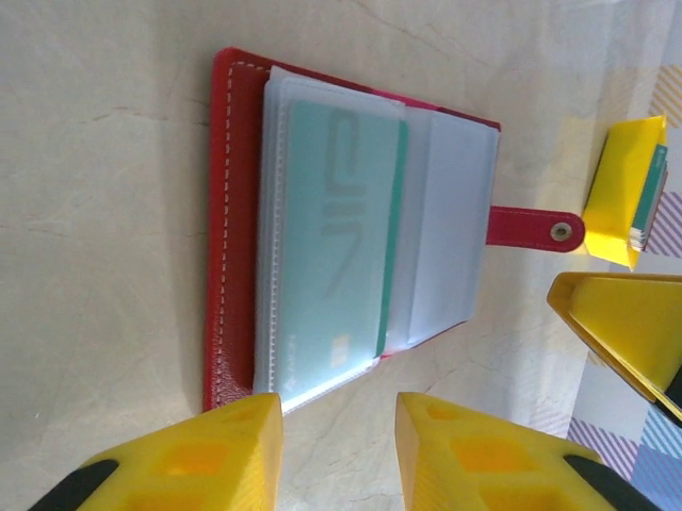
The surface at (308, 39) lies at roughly twelve centimetres from the camera.
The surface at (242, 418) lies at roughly eight centimetres from the camera.
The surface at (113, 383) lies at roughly ten centimetres from the camera.
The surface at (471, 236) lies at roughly twenty centimetres from the camera.
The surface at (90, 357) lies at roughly nine centimetres from the camera.
